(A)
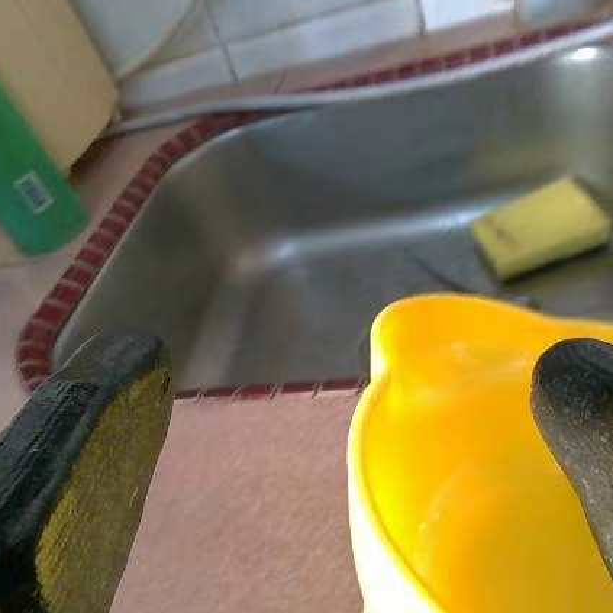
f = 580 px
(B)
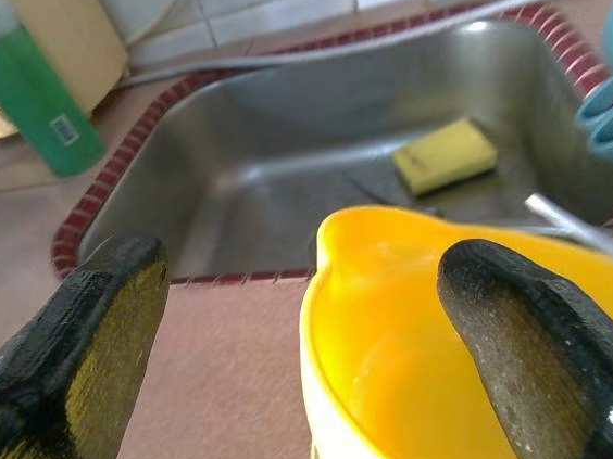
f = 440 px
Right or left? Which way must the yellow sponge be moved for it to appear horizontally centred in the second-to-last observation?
left
